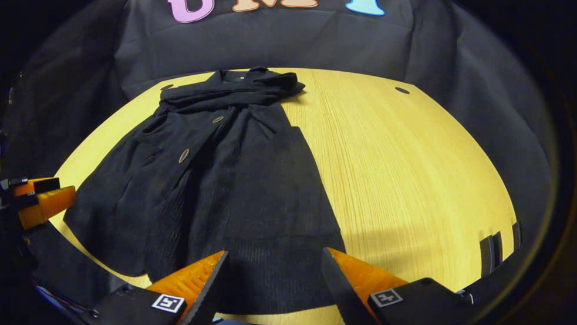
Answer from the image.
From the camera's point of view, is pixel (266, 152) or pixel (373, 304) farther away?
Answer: pixel (266, 152)
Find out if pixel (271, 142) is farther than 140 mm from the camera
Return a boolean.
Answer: True
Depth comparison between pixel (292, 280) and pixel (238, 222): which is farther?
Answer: pixel (238, 222)
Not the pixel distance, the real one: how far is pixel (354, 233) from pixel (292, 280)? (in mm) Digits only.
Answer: 82
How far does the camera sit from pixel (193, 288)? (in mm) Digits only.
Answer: 75
